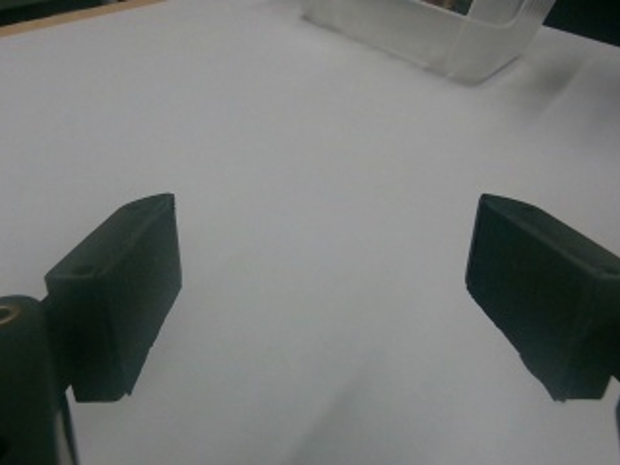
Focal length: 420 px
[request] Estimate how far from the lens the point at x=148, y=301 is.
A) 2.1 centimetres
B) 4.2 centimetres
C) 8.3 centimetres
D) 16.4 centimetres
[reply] C
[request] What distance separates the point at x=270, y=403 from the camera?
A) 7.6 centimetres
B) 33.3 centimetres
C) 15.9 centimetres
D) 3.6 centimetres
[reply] C
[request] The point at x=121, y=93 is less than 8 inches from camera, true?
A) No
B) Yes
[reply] A
